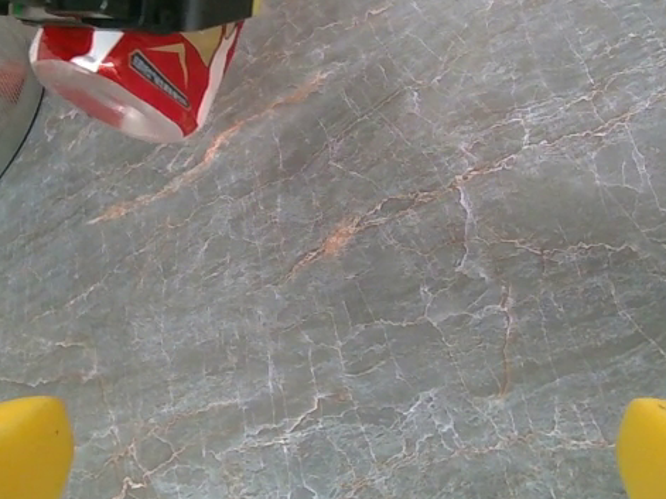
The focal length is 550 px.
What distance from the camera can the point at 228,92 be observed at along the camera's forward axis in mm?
342

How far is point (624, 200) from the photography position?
20.7 centimetres

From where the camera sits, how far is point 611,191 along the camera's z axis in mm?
210

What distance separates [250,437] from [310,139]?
0.15 m

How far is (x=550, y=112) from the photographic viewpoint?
235mm

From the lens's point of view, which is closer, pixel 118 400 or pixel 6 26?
pixel 118 400

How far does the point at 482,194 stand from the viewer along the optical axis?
236 millimetres

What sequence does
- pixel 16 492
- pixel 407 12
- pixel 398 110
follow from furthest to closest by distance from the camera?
pixel 407 12 → pixel 398 110 → pixel 16 492

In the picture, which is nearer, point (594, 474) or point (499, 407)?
point (594, 474)

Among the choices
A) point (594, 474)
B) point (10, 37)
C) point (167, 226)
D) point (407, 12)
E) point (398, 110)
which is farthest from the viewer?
point (10, 37)

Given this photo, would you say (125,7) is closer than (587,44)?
Yes

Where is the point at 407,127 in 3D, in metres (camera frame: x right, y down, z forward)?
(0.037, -0.060, 0.267)

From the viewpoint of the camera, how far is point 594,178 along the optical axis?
8.48 inches

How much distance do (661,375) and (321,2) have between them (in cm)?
27.3

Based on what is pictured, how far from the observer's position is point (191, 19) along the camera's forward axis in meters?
0.21

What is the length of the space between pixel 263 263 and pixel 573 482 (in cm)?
16.3

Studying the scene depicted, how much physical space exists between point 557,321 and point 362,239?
92 millimetres

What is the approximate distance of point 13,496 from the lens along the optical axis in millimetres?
82

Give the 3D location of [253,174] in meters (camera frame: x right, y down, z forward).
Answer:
(-0.043, -0.041, 0.304)

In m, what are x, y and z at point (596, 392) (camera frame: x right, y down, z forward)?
(0.090, 0.049, 0.189)

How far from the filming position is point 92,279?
333 mm

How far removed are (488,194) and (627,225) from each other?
55 mm

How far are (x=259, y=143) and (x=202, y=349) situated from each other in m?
0.12
